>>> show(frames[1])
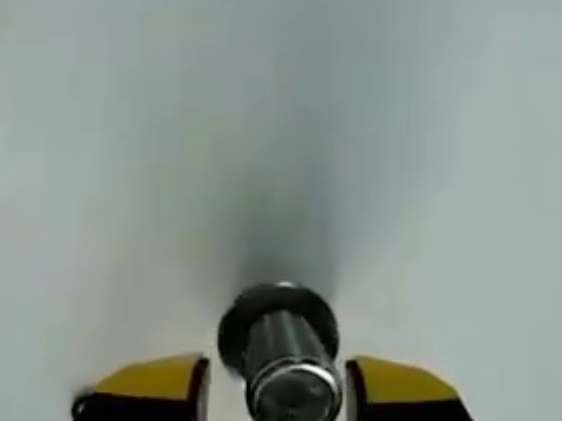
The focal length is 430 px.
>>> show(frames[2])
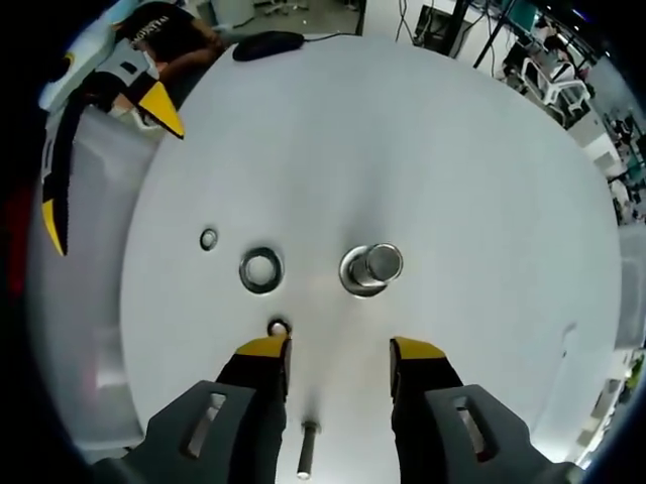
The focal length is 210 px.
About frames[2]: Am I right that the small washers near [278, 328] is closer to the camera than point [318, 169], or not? yes
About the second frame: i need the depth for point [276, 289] 6.1 inches
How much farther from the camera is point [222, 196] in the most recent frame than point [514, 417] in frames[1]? 1.0 inches
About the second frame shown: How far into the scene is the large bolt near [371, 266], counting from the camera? 3.6 inches
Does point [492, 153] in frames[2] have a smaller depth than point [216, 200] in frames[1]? no
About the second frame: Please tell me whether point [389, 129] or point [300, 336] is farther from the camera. point [389, 129]
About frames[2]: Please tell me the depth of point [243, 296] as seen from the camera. 6.1 inches
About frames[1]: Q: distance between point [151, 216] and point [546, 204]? 5.9 inches
